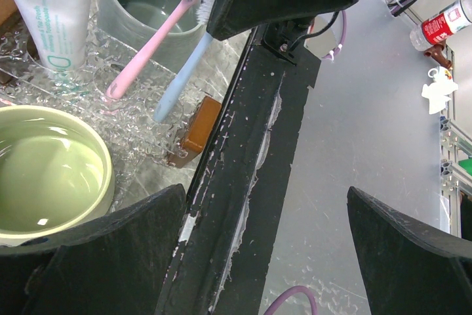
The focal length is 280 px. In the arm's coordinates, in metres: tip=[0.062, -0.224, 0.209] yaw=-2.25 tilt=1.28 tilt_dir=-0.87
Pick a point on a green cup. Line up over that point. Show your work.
Green cup: pixel (45, 170)
Where the gripper would land: (174, 225)
Error right in the picture ≈ -0.122 m
Error up in the picture ≈ 0.040 m
Picture right, in the arm's axes = (cos(yaw), sin(yaw)) = (cos(-2.25), sin(-2.25)) = (-0.628, -0.778)
Picture up, in the arm's axes = (-sin(yaw), cos(yaw)) = (0.778, -0.628)
Move = error right * picture right + error up * picture up = -0.122 * (-0.628, -0.778) + 0.040 * (0.778, -0.628) = (0.108, 0.070) m
New position = tip + move = (0.062, -0.224) + (0.108, 0.070) = (0.170, -0.154) m
Distance to move = sqrt(0.108^2 + 0.070^2) = 0.129 m
Lined up before moving (within 0.02 m)? 0.129 >= 0.02, so no
